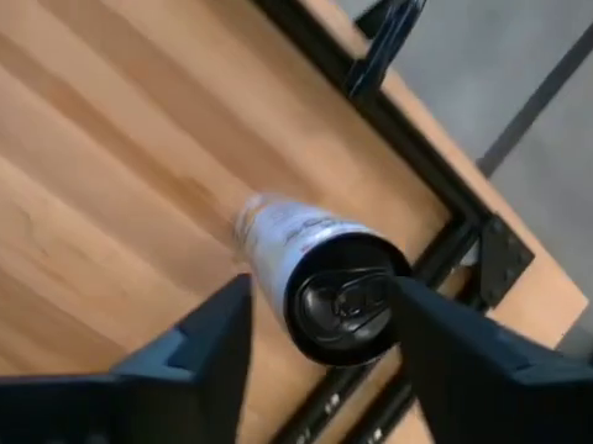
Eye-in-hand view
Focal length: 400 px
Q1. please estimate depth for the spot at pixel [279, 268]
Options: 8 cm | 35 cm | 4 cm | 16 cm
A1. 16 cm

Q2. What's the straight distance from the spot at pixel [169, 401] over to the spot at pixel [486, 292]?
Options: 21 cm | 34 cm
A2. 34 cm

Q3. i need the depth for the spot at pixel [568, 230]
Options: 153 cm | 709 cm | 1523 cm | 330 cm
A3. 153 cm

Q4. Depth to the spot at pixel [567, 194], please.
Options: 282 cm | 43 cm | 151 cm | 80 cm
A4. 151 cm

Q5. So is the spot at pixel [341, 370] further from the camera than 10 cm, would you say?
Options: Yes | No
A5. Yes

Q6. What's the depth to the spot at pixel [135, 138]?
Options: 27 cm | 57 cm
A6. 27 cm

